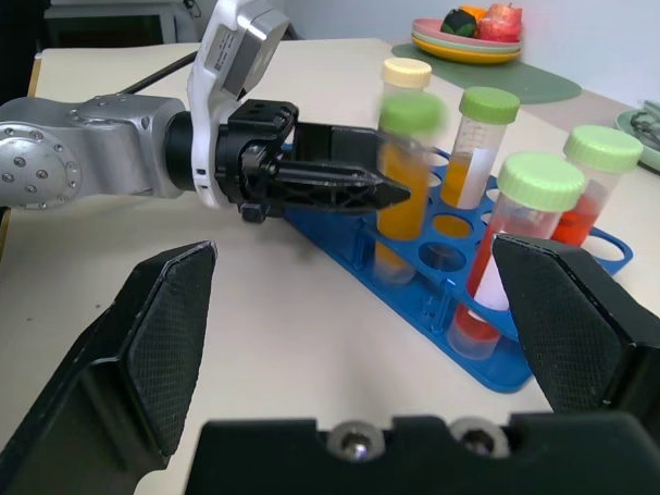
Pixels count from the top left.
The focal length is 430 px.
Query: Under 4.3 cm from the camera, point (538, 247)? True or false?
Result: false
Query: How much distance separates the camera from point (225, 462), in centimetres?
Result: Around 4.5 cm.
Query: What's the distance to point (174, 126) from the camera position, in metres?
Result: It's roughly 0.246 m from the lens.
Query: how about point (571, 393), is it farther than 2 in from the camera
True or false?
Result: true
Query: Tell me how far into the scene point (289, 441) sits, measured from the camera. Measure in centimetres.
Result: Depth: 4.7 cm.
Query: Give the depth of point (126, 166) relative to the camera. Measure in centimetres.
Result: The depth is 24.1 cm.
